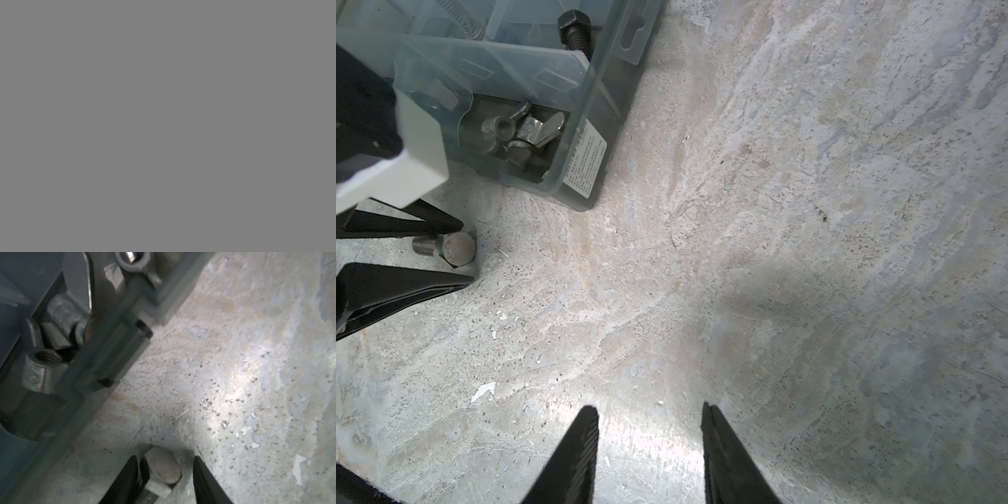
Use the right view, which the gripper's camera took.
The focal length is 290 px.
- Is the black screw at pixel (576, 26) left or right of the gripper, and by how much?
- 44 mm to the left
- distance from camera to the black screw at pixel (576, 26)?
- 198 mm
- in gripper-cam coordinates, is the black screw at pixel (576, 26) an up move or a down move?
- up
